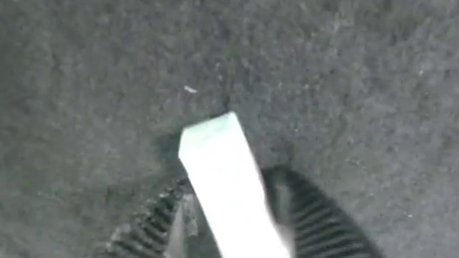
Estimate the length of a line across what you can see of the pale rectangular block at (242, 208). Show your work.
True size ≈ 1.8 cm
Endpoints: (208, 223), (266, 199)
Apparent size = √((266 - 208)² + (223 - 199)²) = 63 px
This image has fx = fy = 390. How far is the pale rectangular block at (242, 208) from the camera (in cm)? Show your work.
Distance = focal length × true size / apparent size = 390 × 1.8 / 63 = 11.1 cm
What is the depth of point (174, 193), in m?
0.12
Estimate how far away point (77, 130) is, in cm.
11.4
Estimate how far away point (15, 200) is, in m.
0.12
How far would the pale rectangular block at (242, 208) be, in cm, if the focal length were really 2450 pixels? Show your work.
Distance = focal length × true size / apparent size = 2450 × 1.8 / 63 = 70.0 cm
